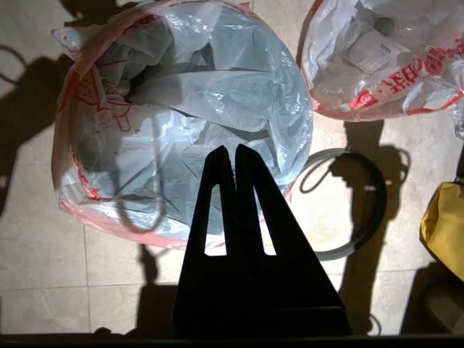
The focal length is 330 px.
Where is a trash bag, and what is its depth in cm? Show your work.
Location: (184, 82)
Opposite edges: (56, 122), (311, 123)
Size in the image = √((311 − 56)² + (123 − 122)²) = 255 px
Physical size ≈ 26.2 cm
Distance = focal length × physical size ÷ size in the image = 330 × 26.2 ÷ 255 = 33.9 cm
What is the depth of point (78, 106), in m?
0.317
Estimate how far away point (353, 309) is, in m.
0.807
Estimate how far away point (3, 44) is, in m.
0.557
